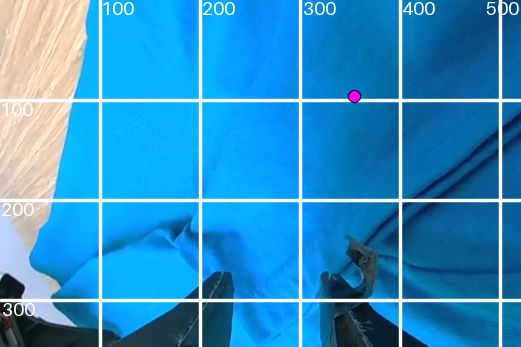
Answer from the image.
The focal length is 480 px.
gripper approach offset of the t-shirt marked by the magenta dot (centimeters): 3.6
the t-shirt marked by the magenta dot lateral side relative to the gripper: right
